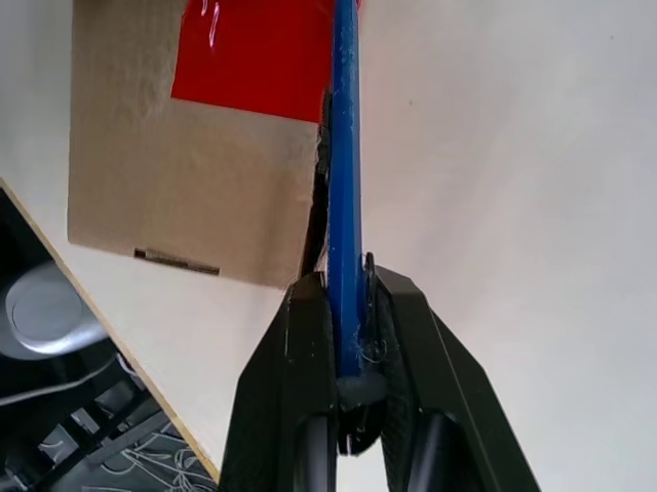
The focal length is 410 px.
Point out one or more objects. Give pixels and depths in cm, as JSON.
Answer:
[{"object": "blue cutter", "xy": [343, 186], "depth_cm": 8.7}]

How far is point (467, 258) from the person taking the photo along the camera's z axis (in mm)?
210

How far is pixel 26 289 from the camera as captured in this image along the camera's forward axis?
33.9 cm

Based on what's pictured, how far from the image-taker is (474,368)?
0.066 metres

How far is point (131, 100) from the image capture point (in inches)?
5.19

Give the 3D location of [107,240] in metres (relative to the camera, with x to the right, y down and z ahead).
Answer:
(-0.075, -0.002, 0.141)

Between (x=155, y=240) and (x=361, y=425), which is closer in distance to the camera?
(x=361, y=425)

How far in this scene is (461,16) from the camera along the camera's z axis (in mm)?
179

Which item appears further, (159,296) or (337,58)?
(159,296)

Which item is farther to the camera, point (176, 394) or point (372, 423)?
point (176, 394)

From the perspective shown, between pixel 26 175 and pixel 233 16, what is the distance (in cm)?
17.3

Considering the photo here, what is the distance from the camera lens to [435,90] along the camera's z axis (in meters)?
0.189

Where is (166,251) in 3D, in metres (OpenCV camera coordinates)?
(-0.053, 0.002, 0.139)

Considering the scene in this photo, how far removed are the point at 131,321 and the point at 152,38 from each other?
0.544 ft

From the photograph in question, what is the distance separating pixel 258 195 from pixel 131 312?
0.481 feet

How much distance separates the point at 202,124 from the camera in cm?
13.2

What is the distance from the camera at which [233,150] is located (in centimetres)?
13.3
